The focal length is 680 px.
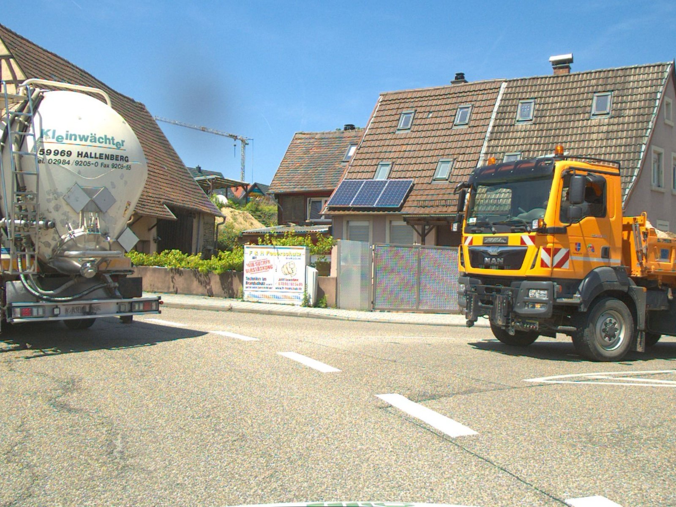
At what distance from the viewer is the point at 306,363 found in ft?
29.3

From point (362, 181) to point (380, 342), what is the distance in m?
15.5

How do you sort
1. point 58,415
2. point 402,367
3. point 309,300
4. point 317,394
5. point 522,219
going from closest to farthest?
point 58,415 < point 317,394 < point 402,367 < point 522,219 < point 309,300

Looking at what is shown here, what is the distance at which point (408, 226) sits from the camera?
24784mm

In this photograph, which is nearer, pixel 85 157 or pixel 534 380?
pixel 534 380

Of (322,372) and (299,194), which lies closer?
(322,372)

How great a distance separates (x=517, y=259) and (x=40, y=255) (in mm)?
6909

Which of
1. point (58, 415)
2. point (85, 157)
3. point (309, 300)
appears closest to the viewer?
point (58, 415)

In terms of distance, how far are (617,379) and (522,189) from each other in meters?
4.71

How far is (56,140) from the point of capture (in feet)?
30.5

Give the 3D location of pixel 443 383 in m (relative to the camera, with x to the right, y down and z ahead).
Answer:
(1.20, 1.41, 7.80)

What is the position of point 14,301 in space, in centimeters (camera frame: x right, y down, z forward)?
(-438, 61, 916)

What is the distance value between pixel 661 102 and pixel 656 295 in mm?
14674

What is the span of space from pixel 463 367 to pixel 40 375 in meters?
5.32

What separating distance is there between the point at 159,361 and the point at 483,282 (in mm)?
5452

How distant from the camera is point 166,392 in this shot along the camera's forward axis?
723 cm

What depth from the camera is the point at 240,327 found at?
13.5 meters

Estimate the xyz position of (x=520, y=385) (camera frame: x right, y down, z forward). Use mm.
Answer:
(2103, 1450, 7933)

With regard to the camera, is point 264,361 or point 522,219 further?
point 522,219

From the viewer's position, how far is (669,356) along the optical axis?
11.6 meters

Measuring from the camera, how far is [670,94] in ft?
80.0

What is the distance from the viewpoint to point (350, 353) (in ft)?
32.8

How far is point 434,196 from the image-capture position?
2455cm
